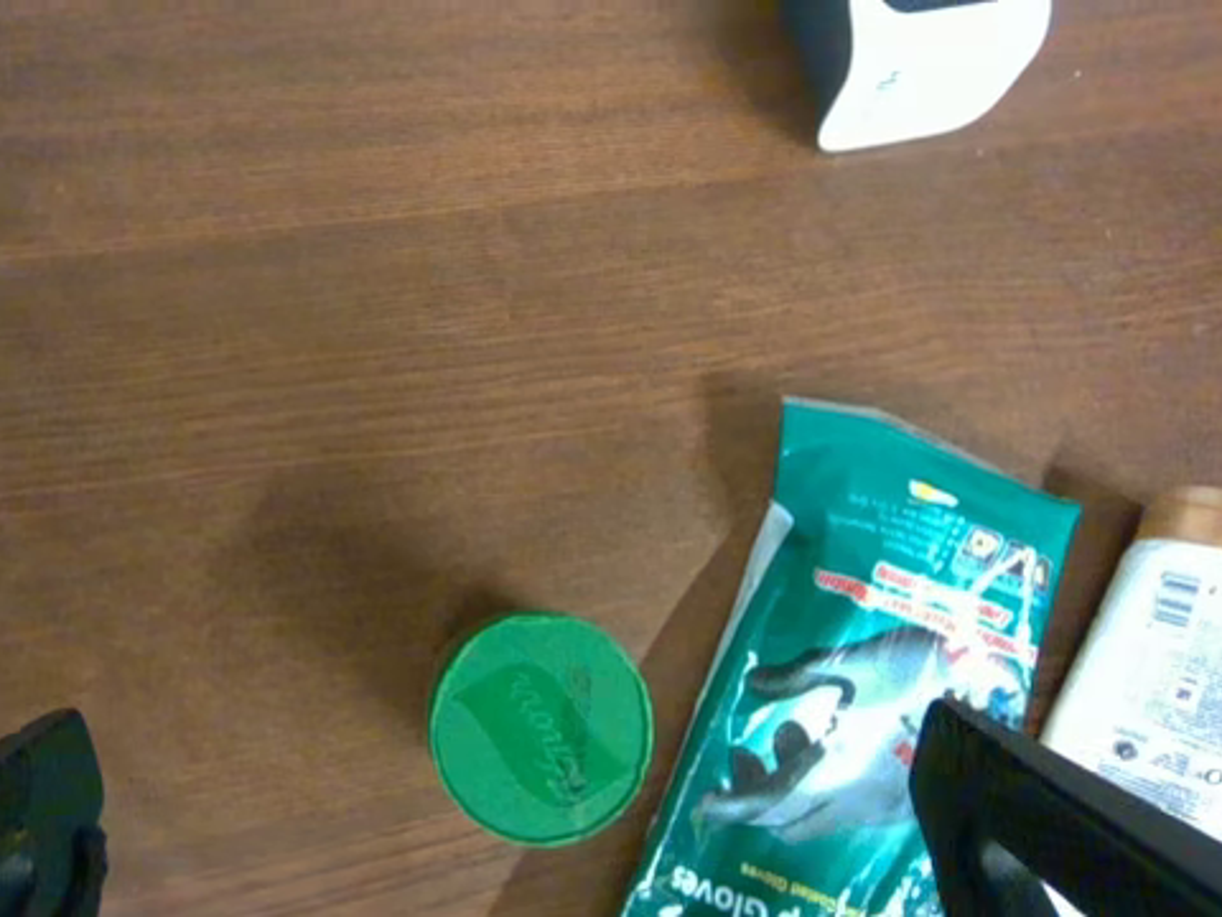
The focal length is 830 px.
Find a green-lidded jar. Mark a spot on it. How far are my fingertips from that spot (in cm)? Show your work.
Where the fingertips would meet: pixel (503, 753), depth ≈ 9.5 cm
Green-lidded jar: pixel (540, 701), depth ≈ 24.6 cm
Ahead = object depth - fingertip depth = 24.6 - 9.5 = 15.1 cm
Right of the fingertips ≈ 1.0 cm
Down from the fingertips ≈ 3.8 cm
Straight-line distance = √(ahead² + right² + down²) = √(15.1² + 1.0² + 3.8²) = 15.6 cm
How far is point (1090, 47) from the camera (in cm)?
41.2
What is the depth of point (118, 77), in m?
0.355
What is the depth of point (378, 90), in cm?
36.6
